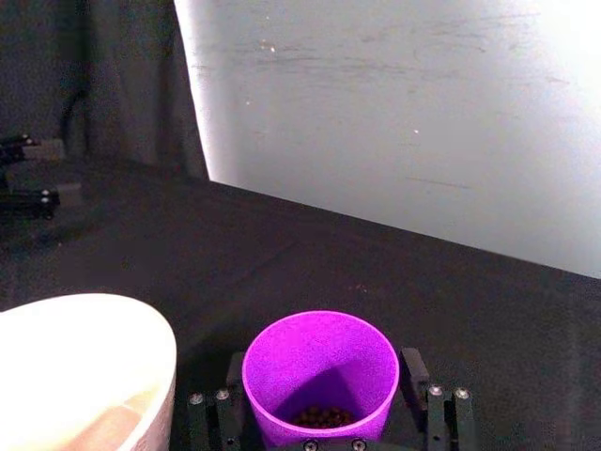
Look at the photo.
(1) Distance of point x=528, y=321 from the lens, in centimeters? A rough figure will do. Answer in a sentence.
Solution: The distance between the lens and point x=528, y=321 is 29 centimeters.
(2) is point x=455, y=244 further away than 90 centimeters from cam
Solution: No.
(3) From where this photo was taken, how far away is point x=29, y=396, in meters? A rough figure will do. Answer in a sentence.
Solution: The distance from the camera to point x=29, y=396 is 0.20 meters.
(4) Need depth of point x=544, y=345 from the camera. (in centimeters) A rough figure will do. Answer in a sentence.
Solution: The distance between the lens and point x=544, y=345 is 27 centimeters.
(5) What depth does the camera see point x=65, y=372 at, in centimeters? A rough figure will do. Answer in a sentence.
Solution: Seen from the camera, point x=65, y=372 lies at a depth of 21 centimeters.
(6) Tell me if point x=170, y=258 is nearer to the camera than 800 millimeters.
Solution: Yes.
